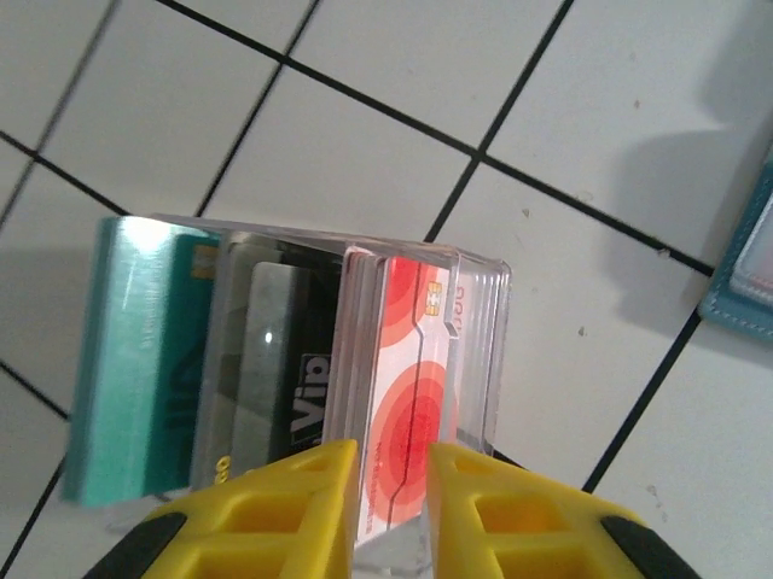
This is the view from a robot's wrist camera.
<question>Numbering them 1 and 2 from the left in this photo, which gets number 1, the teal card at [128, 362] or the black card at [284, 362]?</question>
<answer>The teal card.</answer>
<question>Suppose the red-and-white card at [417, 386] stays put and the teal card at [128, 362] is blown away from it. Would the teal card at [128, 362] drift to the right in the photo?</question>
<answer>No.</answer>
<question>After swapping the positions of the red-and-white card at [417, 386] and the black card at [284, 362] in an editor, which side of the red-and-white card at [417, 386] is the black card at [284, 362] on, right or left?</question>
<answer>Right.</answer>
